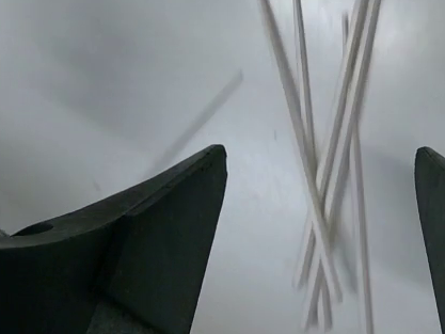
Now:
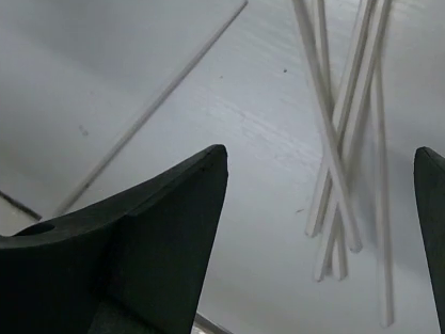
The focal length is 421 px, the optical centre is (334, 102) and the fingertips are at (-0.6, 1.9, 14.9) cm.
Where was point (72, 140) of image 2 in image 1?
[86, 193]
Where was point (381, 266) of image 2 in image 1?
[362, 314]
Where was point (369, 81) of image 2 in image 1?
[348, 144]
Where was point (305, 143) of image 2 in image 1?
[292, 202]
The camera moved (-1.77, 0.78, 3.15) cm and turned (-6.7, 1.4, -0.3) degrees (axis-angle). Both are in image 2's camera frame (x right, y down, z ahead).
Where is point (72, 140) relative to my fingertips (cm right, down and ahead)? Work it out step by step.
Match in image 1: (86, 193)
Lens distortion: small
Without the rotation = (86, 193) rotated by (6.7, -1.4, 0.3) degrees = (76, 142)
Disparity in x = 76 − 72 = 4 px, too small to triangulate
Depth by eye ≈ 29.5 cm
Right of the camera ≈ -18.7 cm
Down from the camera ≈ 2.7 cm
From the fingertips = (right, down, depth) − fingertips = (-18.7, 2.7, 29.5) − (-0.6, 1.9, 14.9) = (-18.1, 0.8, 14.6) cm
If I closed now, would that point be between the fingertips? no
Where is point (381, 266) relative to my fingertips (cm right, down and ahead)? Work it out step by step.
Match in image 1: (362, 314)
Lens distortion: small
Without the rotation = (362, 314) rotated by (6.7, -1.4, 0.3) degrees = (350, 255)
Disparity in x = 350 − 381 = -31 px
Pixels from centre = 350 − 334 = 16 px
Depth = (focal length × move right − pixels from centre × move ahead) / disparity = (421 × (-1.77) − 16 × 3.15) / (-31) = (-745.17 − 50.4) / (-31) = -795.57 / (-31) = 25.7 cm
Right of the camera = (x − centre x) × depth / focal length = (381 − 334) × 25.7 / 421 = 2.9 cm
Down from the camera = (y − centre y) × depth / focal length = (266 − 102) × 25.7 / 421 = 10.0 cm
From the fingertips = (right, down, depth) − fingertips = (2.9, 10.0, 25.7) − (-0.6, 1.9, 14.9) = (3.5, 8.1, 10.8) cm
If I closed now, would that point be between the fingertips? no
